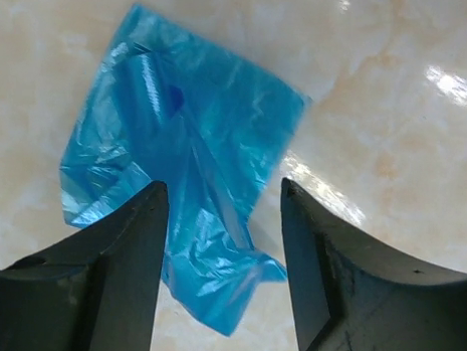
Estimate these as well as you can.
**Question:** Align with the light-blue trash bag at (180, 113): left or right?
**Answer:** left

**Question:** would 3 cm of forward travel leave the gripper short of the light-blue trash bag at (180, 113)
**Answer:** yep

